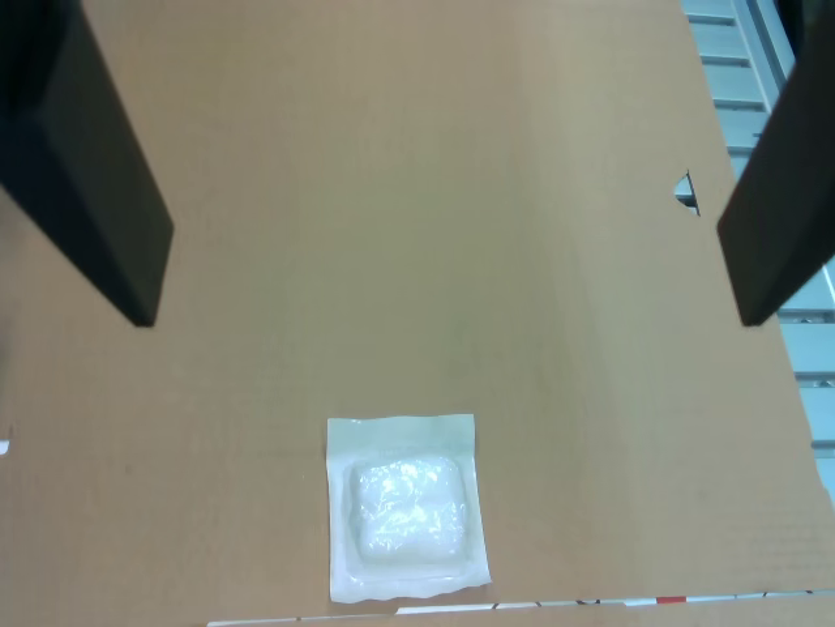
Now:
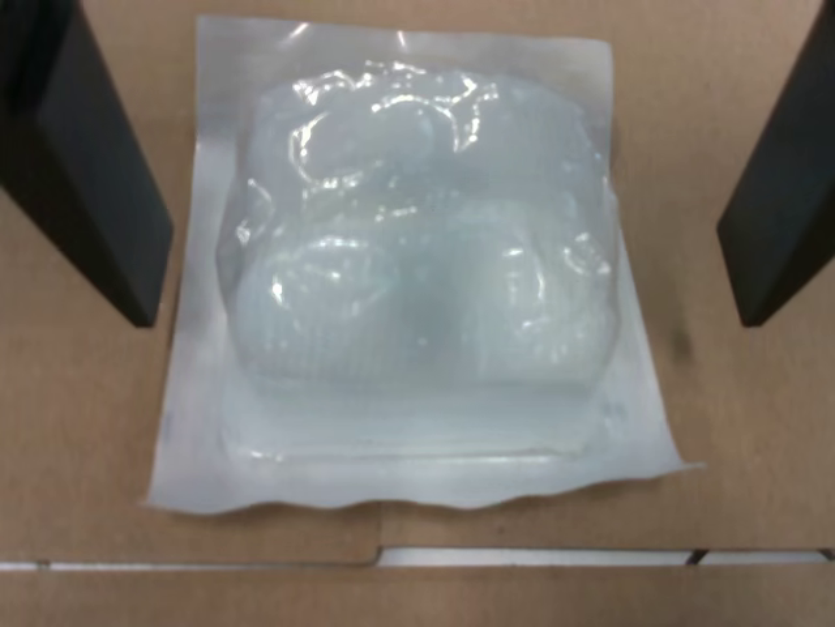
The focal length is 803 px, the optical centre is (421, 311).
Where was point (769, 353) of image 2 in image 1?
[525, 535]
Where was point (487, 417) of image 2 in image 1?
[431, 570]
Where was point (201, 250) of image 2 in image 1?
[334, 507]
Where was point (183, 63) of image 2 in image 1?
[317, 423]
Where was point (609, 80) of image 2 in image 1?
[474, 428]
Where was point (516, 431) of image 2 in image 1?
[439, 573]
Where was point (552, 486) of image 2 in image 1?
[451, 588]
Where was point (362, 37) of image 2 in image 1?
[386, 423]
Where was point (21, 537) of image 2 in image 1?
[295, 611]
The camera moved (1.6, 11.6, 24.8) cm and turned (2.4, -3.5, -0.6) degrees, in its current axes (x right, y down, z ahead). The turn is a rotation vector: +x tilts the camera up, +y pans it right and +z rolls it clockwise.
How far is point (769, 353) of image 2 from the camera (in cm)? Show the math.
In image 1: (525, 535)
Lens distortion: small
Without the rotation = (525, 535) rotated by (-2.4, 3.5, 0.6) degrees = (574, 575)
Shift in y = 575 - 353 = 222 px
Pixels from centre = 575 - 311 = 264 px
Depth = (focal length * move down - pixels from centre * move ahead) / shift = (803 * 11.6 - 264 * 24.8) / 222 = (9314.8 - 6547.2) / 222 = 2767.6 / 222 = 12.5 cm
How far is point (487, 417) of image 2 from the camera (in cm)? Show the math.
In image 1: (431, 570)
Lens distortion: small
Without the rotation = (431, 570) rotated by (-2.4, 3.5, 0.6) degrees = (478, 609)
Shift in y = 609 - 417 = 192 px
Pixels from centre = 609 - 311 = 298 px
Depth = (focal length * move down - pixels from centre * move ahead) / shift = (803 * 11.6 - 298 * 24.8) / 192 = (9314.8 - 7390.4) / 192 = 1924.4 / 192 = 10.0 cm
